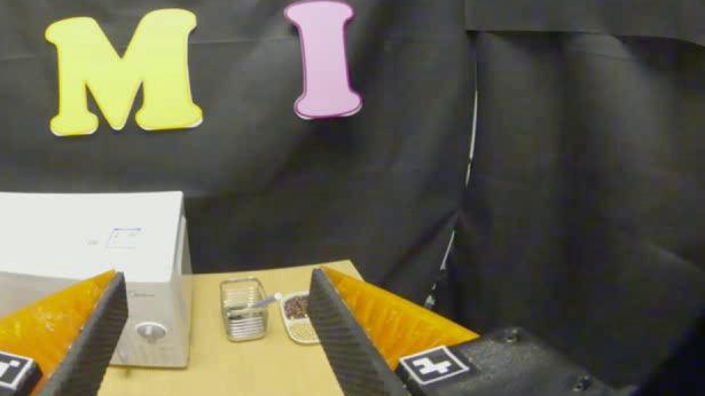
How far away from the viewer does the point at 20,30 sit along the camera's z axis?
481mm

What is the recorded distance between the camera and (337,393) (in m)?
0.529

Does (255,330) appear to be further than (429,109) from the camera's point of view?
No

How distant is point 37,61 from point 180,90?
1.193ft

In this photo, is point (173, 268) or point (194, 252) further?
point (194, 252)

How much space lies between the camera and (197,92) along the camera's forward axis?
751 mm

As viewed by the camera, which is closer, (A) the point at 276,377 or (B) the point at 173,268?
(B) the point at 173,268

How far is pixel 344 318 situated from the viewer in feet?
0.391

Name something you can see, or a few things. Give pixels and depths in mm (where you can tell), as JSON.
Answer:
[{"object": "wire basket", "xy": [237, 302]}, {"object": "microwave", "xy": [63, 258], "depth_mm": 393}]

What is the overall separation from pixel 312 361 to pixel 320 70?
27.68 inches

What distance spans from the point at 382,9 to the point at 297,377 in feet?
2.999

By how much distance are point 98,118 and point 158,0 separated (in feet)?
1.170

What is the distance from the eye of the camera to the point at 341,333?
119 millimetres

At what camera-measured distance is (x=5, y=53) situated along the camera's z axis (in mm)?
484

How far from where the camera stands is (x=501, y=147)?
96.0 cm

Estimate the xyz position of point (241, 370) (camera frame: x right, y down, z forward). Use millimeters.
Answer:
(-152, 339, 546)

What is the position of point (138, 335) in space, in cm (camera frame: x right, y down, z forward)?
(-27.5, 24.1, 42.9)

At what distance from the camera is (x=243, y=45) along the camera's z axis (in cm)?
75.1
